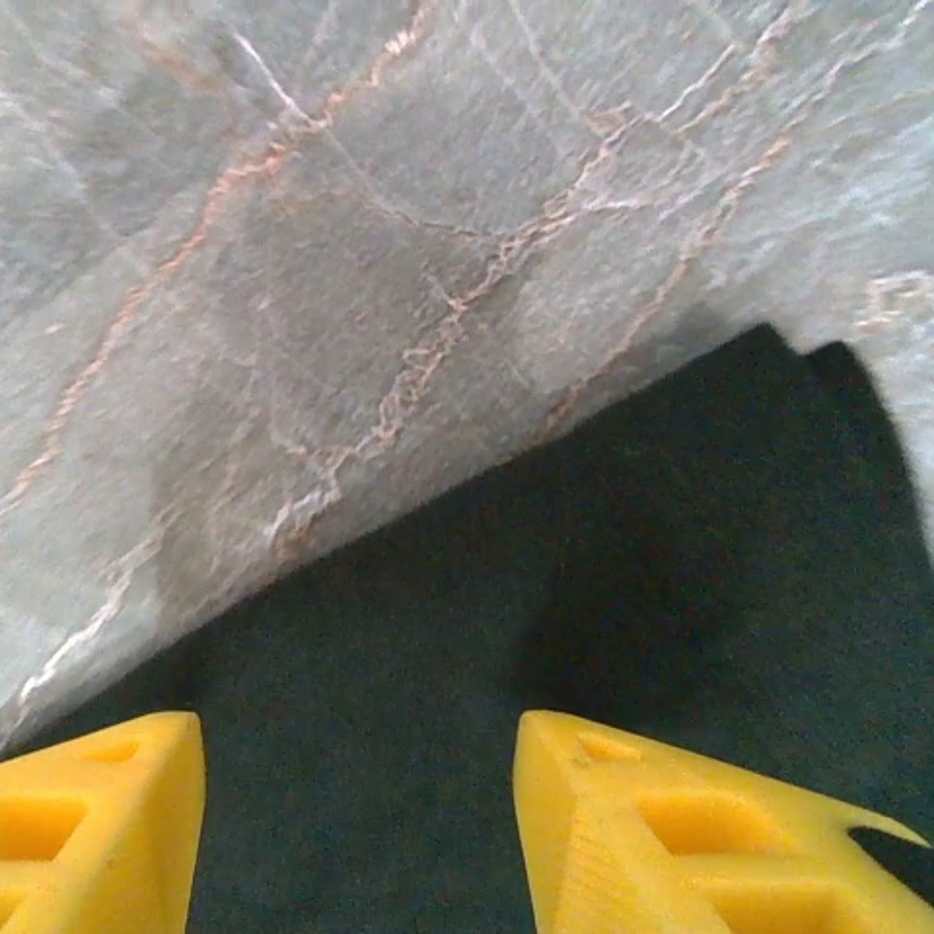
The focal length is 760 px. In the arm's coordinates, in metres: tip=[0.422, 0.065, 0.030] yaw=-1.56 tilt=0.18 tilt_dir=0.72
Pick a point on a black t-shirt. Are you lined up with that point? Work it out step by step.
Black t-shirt: pixel (543, 623)
Spot straight below the gripper: (366, 703)
Error right in the image: about 0.022 m
Error up in the image: about 0.014 m
Image right, in the arm's axes = (cos(yaw), sin(yaw)) = (cos(-1.56), sin(-1.56)) = (0.011, -1.000)
Image up, in the arm's axes = (-sin(yaw), cos(yaw)) = (1.000, 0.011)
Move = error right * image right + error up * image up = 0.022 * (0.011, -1.000) + 0.014 * (1.000, 0.011) = (0.014, -0.022) m
New position = tip + move = (0.422, 0.065) + (0.014, -0.022) = (0.436, 0.043) m
Length of the move = sqrt(0.014^2 + (-0.022)^2) = 0.026 m
Lined up (within 0.02 m)? 0.026 >= 0.02, so no
